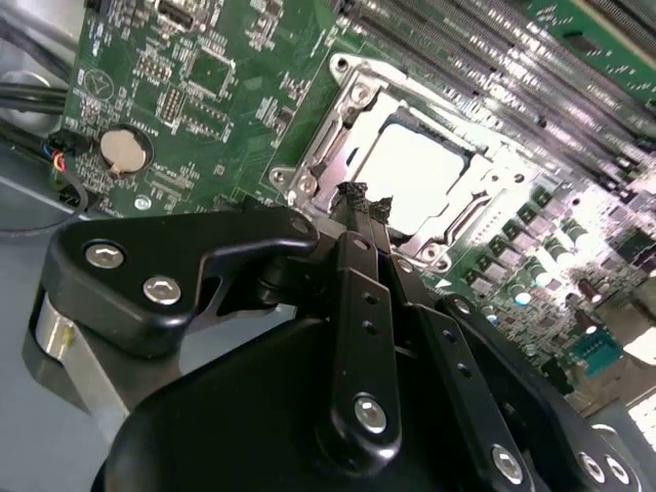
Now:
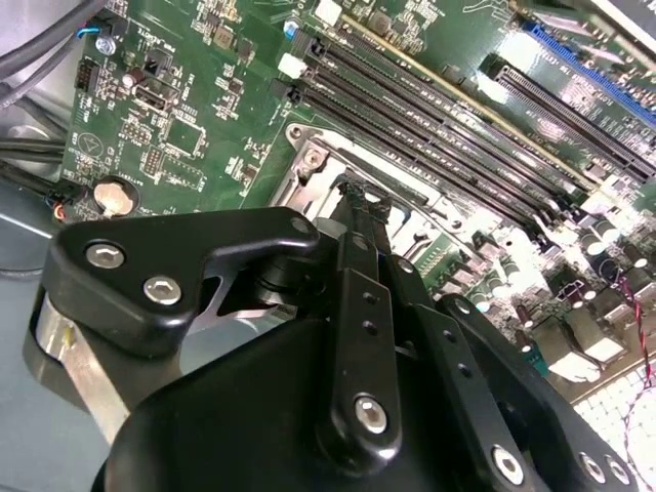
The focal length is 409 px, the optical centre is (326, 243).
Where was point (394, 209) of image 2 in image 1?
[452, 156]
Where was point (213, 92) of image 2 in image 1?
[247, 15]
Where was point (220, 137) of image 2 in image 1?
[252, 73]
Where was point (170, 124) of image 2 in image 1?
[195, 57]
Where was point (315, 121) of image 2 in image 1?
[363, 51]
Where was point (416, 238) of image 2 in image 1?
[473, 195]
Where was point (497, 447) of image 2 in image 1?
on the gripper
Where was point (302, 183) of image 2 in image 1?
[347, 127]
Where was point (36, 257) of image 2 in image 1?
[29, 220]
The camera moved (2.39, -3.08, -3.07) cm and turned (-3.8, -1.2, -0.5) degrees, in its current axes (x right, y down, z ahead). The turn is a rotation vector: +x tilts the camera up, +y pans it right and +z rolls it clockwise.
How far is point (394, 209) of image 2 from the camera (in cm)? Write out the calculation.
Match in image 1: (452, 156)
Lens distortion: small
Corrected for the turn = (452, 156) rotated by (3.8, 1.2, 0.5) degrees = (465, 128)
Shift in y = 128 - 209 = -81 px
Pixels from centre = 128 - 243 = -115 px
Depth = (focal length * move down - pixels from centre * move ahead) / shift = (409 * (-3.08) - (-115) * (-3.07)) / (-81) = (-1259.72 - 353.05) / (-81) = -1612.77 / (-81) = 19.9 cm
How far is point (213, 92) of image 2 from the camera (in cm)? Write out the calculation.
Match in image 1: (247, 15)
Lens distortion: small
Corrected for the turn = (247, 15) rotated by (3.8, 1.2, 0.5) degrees = (255, -22)
Shift in y = -22 - 92 = -114 px
Pixels from centre = -22 - 243 = -265 px
Depth = (focal length * move down - pixels from centre * move ahead) / shift = (409 * (-3.08) - (-265) * (-3.07)) / (-114) = (-1259.72 - 813.55) / (-114) = -2073.27 / (-114) = 18.2 cm
